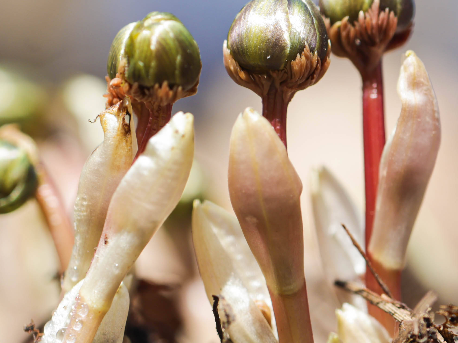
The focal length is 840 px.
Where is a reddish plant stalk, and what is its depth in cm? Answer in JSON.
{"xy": [374, 174], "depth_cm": 7.2}
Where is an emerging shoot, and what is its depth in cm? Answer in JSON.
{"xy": [107, 274], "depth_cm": 6.3}
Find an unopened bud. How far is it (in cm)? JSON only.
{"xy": [277, 44], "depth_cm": 6.2}
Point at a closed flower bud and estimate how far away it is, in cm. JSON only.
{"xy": [366, 8], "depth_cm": 6.6}
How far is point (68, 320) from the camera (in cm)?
6.4
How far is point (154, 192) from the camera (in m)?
0.06
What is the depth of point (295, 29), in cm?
6.2
